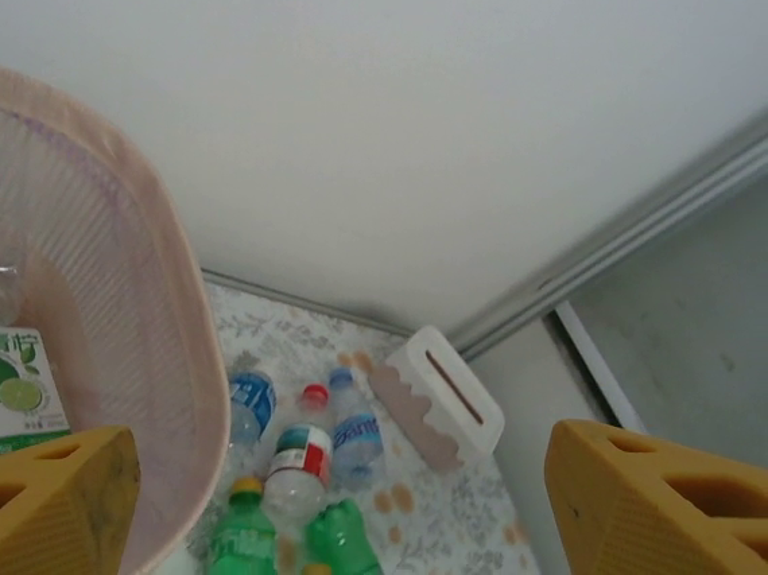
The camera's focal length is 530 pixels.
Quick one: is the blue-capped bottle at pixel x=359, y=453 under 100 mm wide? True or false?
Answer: True
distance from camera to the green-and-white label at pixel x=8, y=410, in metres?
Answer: 0.279 m
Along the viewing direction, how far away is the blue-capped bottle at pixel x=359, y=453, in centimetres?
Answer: 60.3 cm
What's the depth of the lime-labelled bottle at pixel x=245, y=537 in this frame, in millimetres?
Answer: 462 mm
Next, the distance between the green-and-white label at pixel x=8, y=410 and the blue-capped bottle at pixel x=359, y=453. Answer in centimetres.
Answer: 40.9 cm
